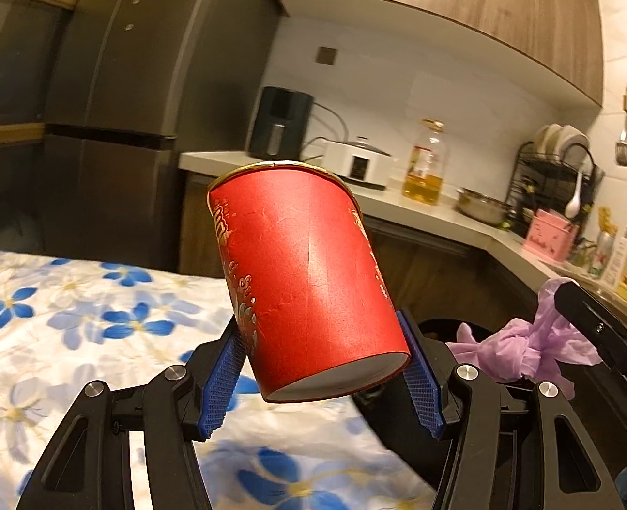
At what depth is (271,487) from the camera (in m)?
0.190

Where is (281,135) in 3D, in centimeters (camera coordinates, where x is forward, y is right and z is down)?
(104.2, -12.2, -44.4)

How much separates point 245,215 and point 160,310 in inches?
13.61

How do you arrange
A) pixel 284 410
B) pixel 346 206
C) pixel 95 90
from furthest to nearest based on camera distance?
1. pixel 95 90
2. pixel 284 410
3. pixel 346 206

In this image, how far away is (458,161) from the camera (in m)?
1.232

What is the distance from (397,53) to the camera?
1.105 metres

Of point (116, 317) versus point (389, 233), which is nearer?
point (116, 317)

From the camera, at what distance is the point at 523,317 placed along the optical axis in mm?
549

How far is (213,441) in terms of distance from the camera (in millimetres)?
215

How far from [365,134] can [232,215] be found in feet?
4.233

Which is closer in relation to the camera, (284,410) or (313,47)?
(284,410)

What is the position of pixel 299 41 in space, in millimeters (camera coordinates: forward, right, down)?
(1141, -75, -1013)

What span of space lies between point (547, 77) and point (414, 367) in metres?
1.438

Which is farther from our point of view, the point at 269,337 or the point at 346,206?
the point at 346,206

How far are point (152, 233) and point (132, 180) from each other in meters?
0.175

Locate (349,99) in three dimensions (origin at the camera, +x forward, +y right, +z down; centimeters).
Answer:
(120.9, 16.3, -70.9)

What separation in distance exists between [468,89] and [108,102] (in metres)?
1.492

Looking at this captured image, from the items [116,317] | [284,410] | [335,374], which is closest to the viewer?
[335,374]

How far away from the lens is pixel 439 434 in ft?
0.204

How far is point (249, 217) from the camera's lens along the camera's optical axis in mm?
100

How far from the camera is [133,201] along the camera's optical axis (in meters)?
0.761

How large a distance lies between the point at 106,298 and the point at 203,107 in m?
0.738

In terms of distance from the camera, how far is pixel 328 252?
0.306ft
